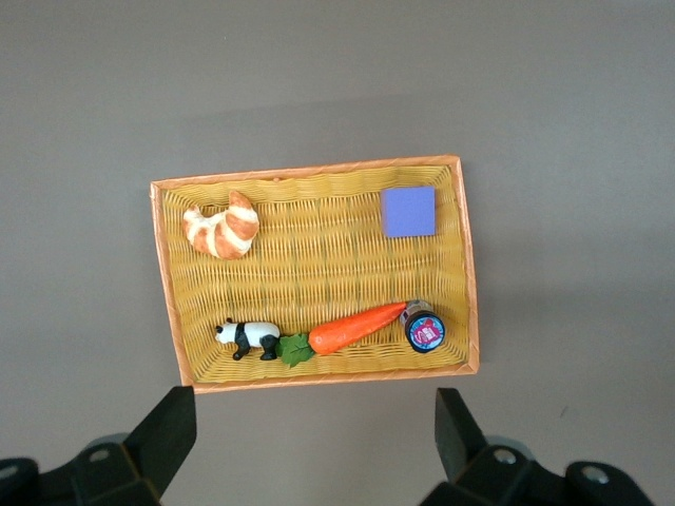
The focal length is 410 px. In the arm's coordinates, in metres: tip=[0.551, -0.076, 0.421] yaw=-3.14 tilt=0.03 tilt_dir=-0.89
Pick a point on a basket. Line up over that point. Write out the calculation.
Basket: at (322, 264)
Going straight down, the gripper lands at: (339, 282)
Offset right in the picture ≈ -0.025 m
Offset up in the picture ≈ 0.026 m
Picture right, in the arm's axes = (cos(yaw), sin(yaw)) = (cos(-3.14), sin(-3.14)) = (-1.000, -0.002)
Picture up, in the arm's axes = (-sin(yaw), cos(yaw)) = (0.002, -1.000)
Move = offset right · picture right + offset up · picture up = -0.025 · (-1.000, -0.002) + 0.026 · (0.002, -1.000) = (0.025, -0.026) m
New position = tip + move = (0.551, -0.076) + (0.025, -0.026) = (0.576, -0.102) m
Distance to move = √(0.025² + (-0.026)²) = 0.036 m
Already lined up (within 0.02 m)? 0.036 ≥ 0.02, so no
